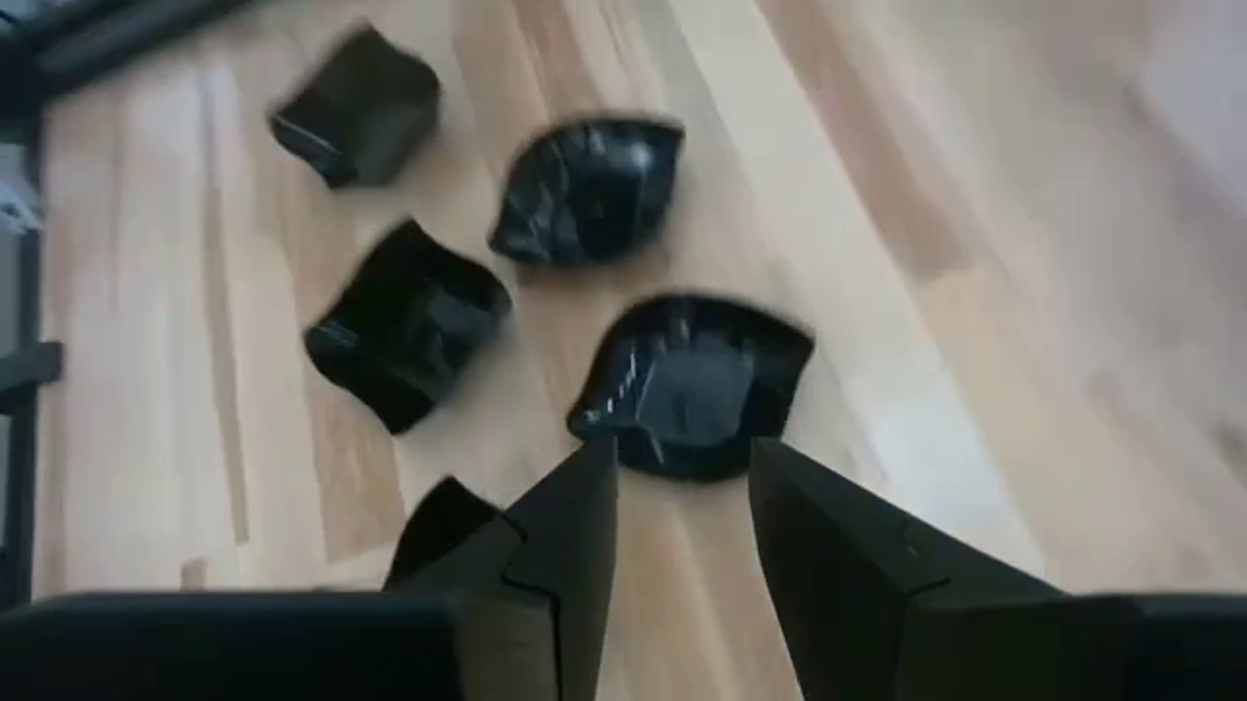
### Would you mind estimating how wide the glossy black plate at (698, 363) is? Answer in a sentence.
It measures about 88 mm.

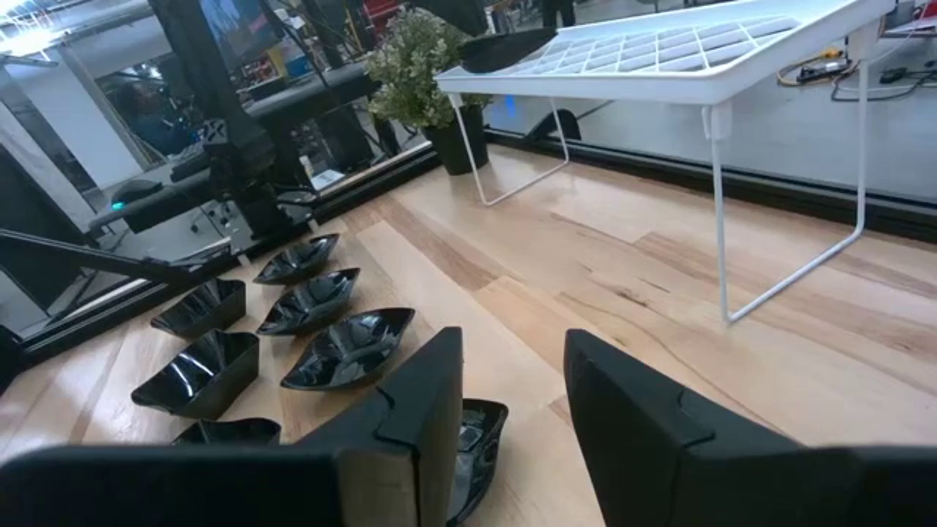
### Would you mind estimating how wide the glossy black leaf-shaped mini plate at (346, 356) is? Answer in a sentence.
It measures about 89 mm.

